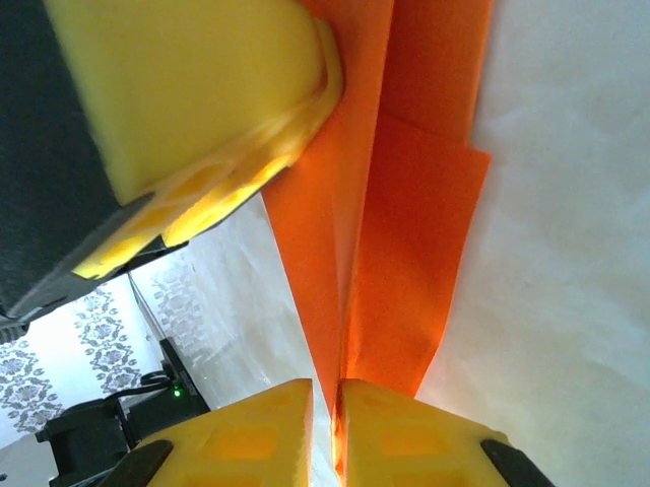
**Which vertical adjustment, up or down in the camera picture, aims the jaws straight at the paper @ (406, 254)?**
Up.

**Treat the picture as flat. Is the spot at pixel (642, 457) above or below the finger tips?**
Below.

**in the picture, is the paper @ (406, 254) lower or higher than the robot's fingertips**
Higher.

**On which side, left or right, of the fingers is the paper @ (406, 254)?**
Right.

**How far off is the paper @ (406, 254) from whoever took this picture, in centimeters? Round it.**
8 cm.

